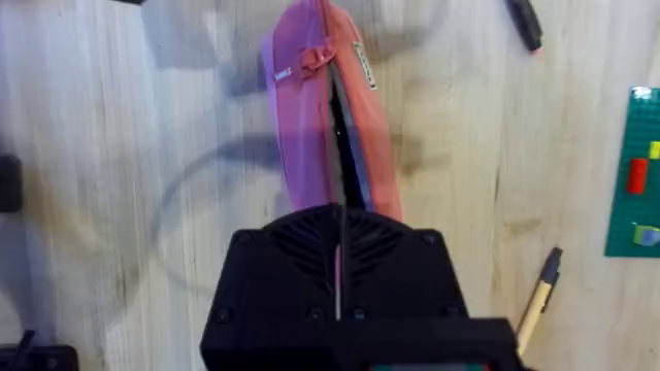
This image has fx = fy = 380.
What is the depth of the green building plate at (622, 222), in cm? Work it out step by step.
Physical size ≈ 16.0 cm
Edges: (632, 90), (632, 257)
Size in the image = 257 − 90 = 167 px
Distance from the camera = focal length × physical size / size in the image = 380 × 16.0 / 167 = 36.4 cm
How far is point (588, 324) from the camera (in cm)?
37.6
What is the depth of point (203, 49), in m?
0.31
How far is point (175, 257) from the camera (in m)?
0.33
